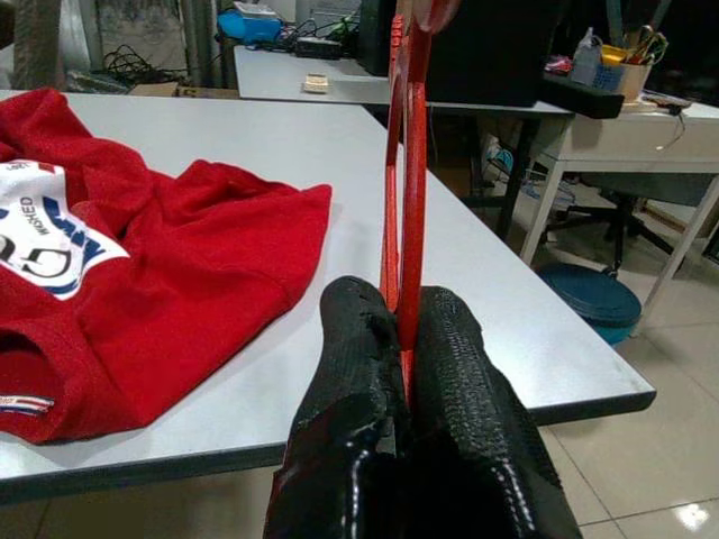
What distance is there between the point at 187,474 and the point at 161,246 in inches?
6.69

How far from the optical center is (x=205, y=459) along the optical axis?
202 millimetres

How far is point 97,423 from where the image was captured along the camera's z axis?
0.201 metres

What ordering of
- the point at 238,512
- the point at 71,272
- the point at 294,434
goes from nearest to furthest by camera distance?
1. the point at 294,434
2. the point at 71,272
3. the point at 238,512

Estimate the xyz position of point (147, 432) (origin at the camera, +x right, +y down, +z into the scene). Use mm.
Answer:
(-96, 77, 208)

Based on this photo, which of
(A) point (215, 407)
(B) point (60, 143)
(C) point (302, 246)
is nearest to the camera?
(A) point (215, 407)

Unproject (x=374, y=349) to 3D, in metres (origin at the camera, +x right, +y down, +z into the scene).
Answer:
(0.003, 0.013, 0.069)

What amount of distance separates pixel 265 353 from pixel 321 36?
4.465 ft

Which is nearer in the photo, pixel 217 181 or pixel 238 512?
pixel 217 181

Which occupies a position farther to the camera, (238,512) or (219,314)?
(238,512)

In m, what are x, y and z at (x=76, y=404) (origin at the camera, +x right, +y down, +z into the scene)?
(-0.121, 0.061, 0.197)

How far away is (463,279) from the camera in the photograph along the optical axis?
0.358 m

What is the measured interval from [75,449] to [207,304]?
0.336 ft

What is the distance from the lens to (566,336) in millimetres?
308

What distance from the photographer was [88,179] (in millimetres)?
382

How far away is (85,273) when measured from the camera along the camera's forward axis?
27.8cm

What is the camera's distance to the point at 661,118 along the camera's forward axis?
3.336ft

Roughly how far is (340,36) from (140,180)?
116.9cm

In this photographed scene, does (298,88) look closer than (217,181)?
No

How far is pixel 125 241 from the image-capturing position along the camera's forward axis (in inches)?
12.97

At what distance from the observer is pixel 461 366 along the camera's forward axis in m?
0.066

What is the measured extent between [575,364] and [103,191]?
1.237ft

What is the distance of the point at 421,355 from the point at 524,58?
1005 mm
